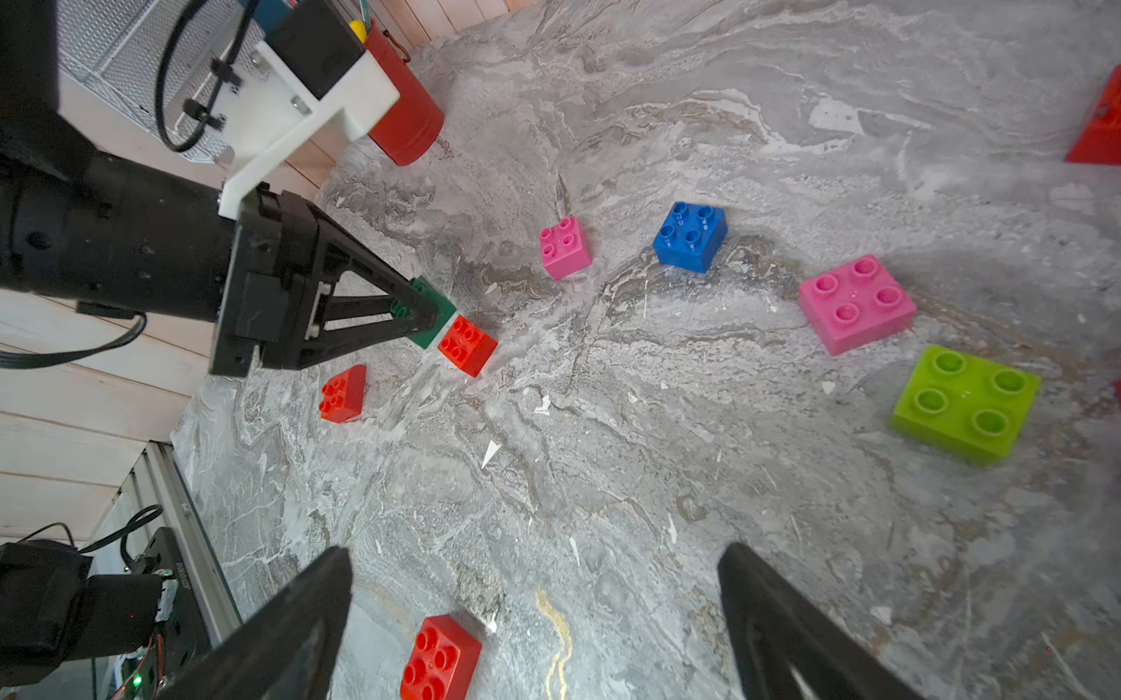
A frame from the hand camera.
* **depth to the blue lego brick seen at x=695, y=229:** 23.5 cm
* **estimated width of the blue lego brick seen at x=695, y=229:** 3.8 cm
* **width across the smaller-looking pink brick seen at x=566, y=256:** 3.5 cm
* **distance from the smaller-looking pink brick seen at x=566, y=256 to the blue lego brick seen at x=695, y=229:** 9.0 cm
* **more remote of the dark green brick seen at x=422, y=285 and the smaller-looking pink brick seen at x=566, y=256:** the smaller-looking pink brick
